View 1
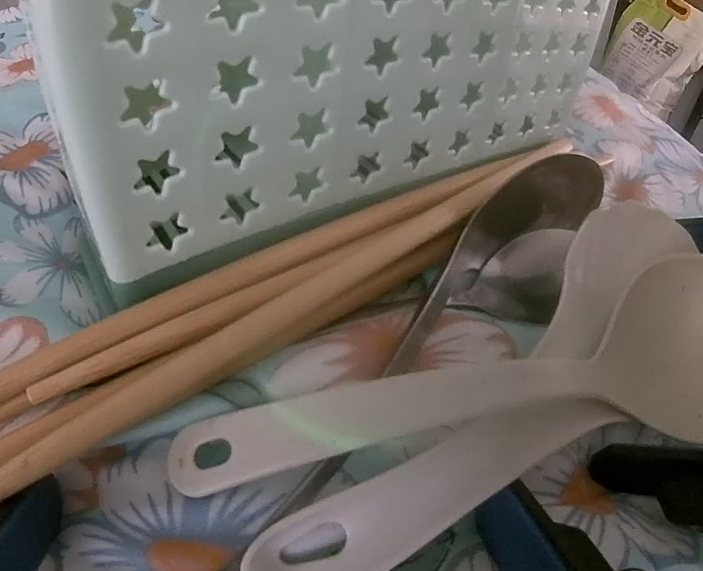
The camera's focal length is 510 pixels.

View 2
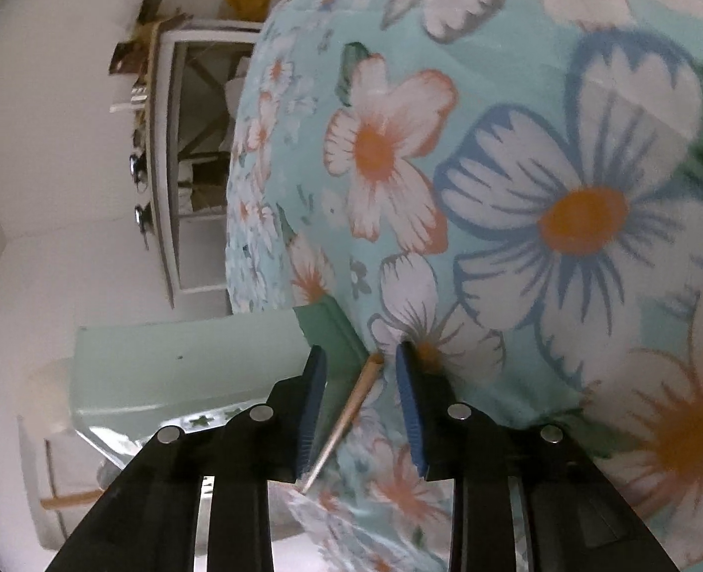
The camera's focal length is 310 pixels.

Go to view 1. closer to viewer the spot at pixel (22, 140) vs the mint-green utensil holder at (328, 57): the mint-green utensil holder at (328, 57)
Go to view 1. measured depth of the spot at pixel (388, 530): 94mm
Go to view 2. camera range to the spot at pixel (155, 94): 614mm
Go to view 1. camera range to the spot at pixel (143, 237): 113mm
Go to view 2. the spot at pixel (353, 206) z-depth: 115mm
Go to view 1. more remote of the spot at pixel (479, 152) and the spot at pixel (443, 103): the spot at pixel (479, 152)
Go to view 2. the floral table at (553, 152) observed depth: 46mm
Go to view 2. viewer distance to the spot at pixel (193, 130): 1677mm
